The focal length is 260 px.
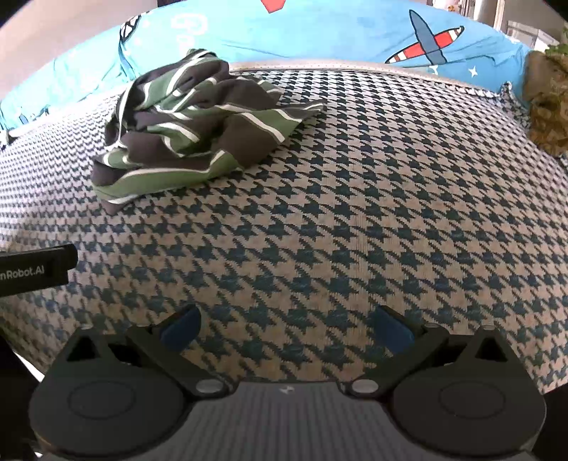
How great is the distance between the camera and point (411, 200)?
20.6 cm

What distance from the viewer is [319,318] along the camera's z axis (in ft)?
0.513

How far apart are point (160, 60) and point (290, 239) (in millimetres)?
523

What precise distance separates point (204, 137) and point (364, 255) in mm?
181

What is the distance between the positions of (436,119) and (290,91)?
20.8 centimetres

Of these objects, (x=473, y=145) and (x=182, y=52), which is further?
(x=182, y=52)

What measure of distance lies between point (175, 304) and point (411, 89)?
0.447 meters

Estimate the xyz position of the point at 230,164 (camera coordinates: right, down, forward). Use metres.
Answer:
(-0.049, -0.072, 0.223)

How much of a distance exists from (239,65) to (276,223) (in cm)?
40.1

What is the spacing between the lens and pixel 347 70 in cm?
39.7

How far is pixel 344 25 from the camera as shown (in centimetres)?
35.7

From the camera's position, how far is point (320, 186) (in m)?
0.221

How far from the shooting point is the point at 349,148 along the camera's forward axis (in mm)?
253

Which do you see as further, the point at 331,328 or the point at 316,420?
the point at 331,328

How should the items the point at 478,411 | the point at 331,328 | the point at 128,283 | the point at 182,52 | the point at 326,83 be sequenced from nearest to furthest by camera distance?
1. the point at 478,411
2. the point at 331,328
3. the point at 128,283
4. the point at 326,83
5. the point at 182,52

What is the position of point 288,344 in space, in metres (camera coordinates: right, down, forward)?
(0.001, 0.058, 0.149)

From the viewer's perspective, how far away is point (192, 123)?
22.4 cm

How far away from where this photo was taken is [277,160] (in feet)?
0.819

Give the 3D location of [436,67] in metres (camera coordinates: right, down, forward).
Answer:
(0.302, -0.360, 0.375)

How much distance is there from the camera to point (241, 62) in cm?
41.8

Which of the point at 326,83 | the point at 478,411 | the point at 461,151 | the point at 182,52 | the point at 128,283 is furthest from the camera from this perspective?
the point at 182,52

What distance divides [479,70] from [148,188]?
640mm

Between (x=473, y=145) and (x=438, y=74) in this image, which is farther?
(x=438, y=74)
